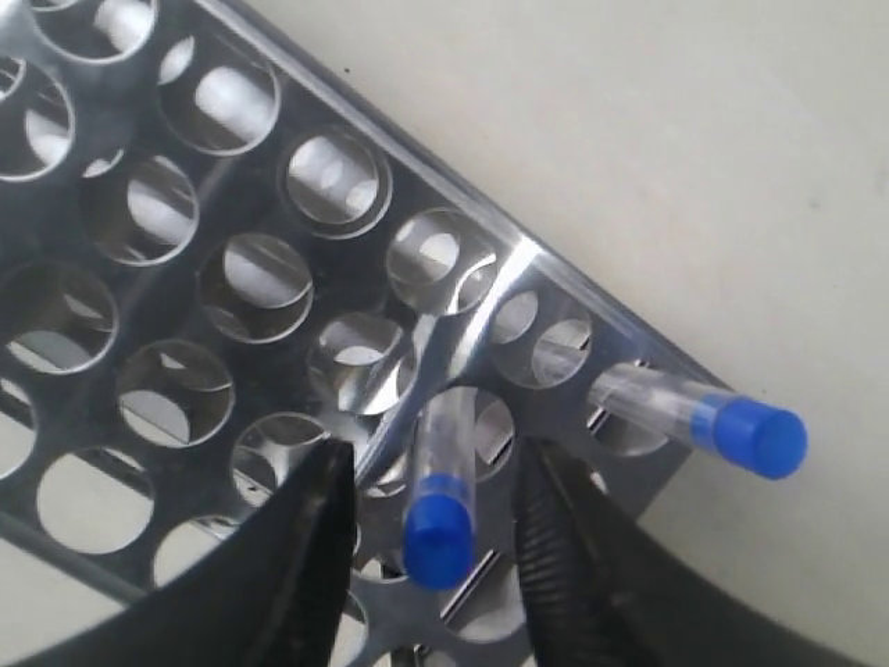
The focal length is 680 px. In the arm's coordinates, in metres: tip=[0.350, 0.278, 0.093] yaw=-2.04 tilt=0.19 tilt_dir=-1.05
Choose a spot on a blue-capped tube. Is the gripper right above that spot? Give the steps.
Blue-capped tube: pixel (442, 521)
Where the gripper would land: (439, 486)
Offset right in the picture ≈ -0.001 m
Offset up in the picture ≈ 0.000 m
Picture right, in the arm's axes = (cos(yaw), sin(yaw)) = (cos(-2.04), sin(-2.04)) = (-0.452, -0.892)
Picture up, in the arm's axes = (-sin(yaw), cos(yaw)) = (0.892, -0.452)
Move = offset right · picture right + offset up · picture up = -0.001 · (-0.452, -0.892) + 0.000 · (0.892, -0.452) = (0.000, 0.001) m
New position = tip + move = (0.350, 0.278) + (0.000, 0.001) = (0.350, 0.279) m
Distance to move = √(0.000² + 0.001²) = 0.001 m
Lined up (within 0.02 m)? 0.001 < 0.02, so yes
